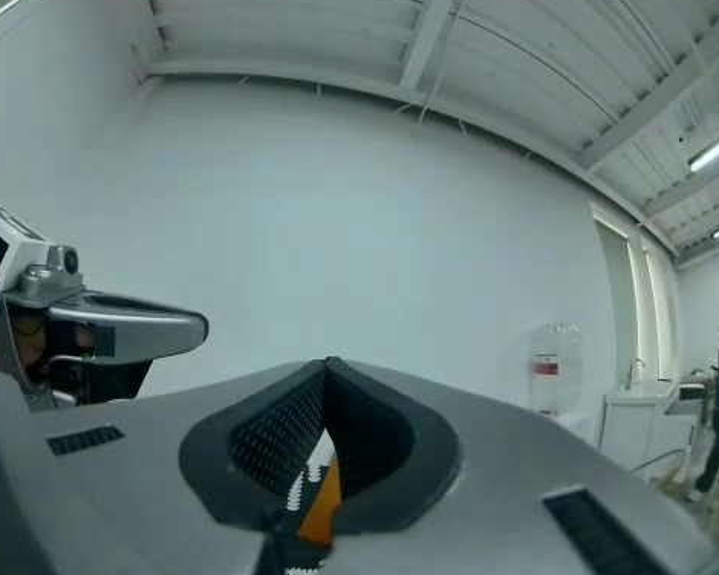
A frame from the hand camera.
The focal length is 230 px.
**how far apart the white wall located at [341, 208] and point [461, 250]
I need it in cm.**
roughly 66.3 cm

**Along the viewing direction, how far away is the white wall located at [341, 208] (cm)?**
roughly 106.1 cm

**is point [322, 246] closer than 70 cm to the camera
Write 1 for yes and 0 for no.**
0

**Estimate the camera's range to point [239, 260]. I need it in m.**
roughly 0.903 m

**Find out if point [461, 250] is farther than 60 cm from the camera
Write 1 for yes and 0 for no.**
1

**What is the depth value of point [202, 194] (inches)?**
roughly 35.4 in

